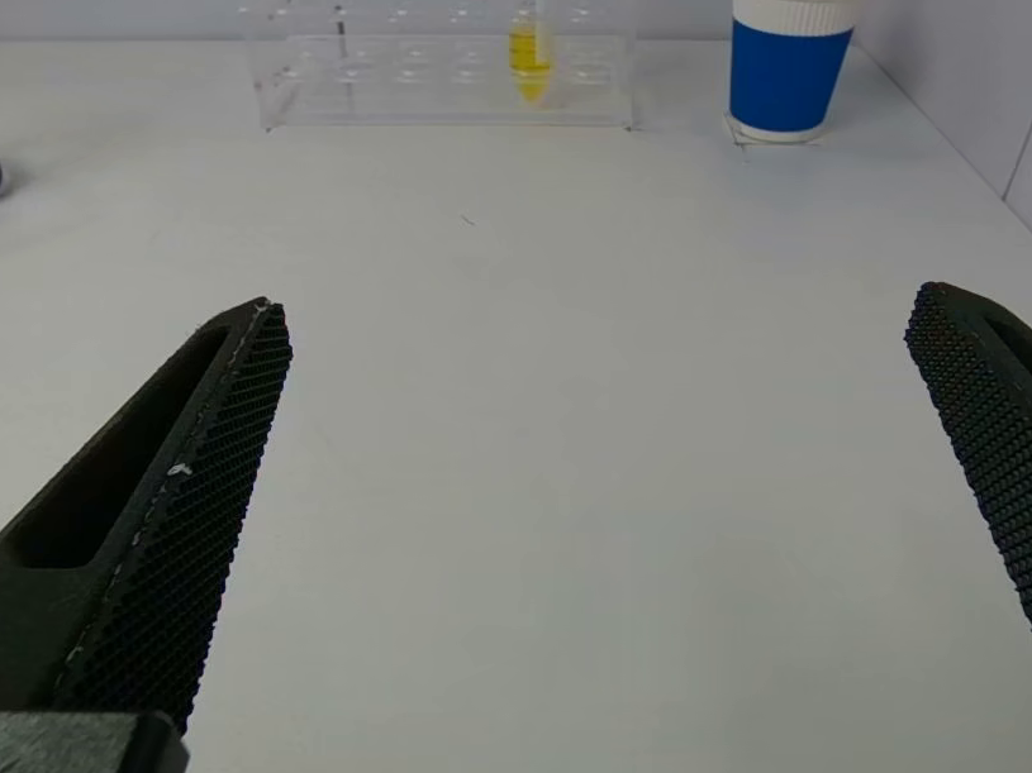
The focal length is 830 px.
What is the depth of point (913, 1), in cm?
55.8
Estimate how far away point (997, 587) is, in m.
0.26
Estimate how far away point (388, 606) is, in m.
0.25
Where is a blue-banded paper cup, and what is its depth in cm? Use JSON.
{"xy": [790, 25], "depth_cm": 45.3}
